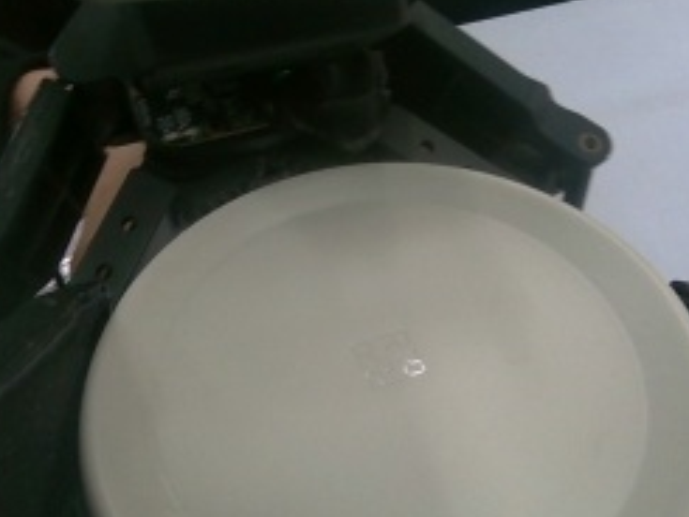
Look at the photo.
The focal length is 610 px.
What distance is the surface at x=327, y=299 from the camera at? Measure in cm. In this image, the depth of the surface at x=327, y=299 is roughly 8.6 centimetres.
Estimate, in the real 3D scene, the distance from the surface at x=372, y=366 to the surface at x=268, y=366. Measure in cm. Measured in 3D, the distance from the surface at x=372, y=366 to the surface at x=268, y=366 is 1.3 centimetres.
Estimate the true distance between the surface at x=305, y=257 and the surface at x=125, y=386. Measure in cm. The distance of the surface at x=305, y=257 from the surface at x=125, y=386 is about 3.1 centimetres.
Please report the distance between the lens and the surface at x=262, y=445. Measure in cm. The surface at x=262, y=445 lies at roughly 7.2 centimetres from the camera.
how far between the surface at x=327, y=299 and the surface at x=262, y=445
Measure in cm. Measured in 3D, the distance from the surface at x=327, y=299 to the surface at x=262, y=445 is 2.3 centimetres.
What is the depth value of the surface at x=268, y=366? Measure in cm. In this image, the depth of the surface at x=268, y=366 is roughly 7.9 centimetres.
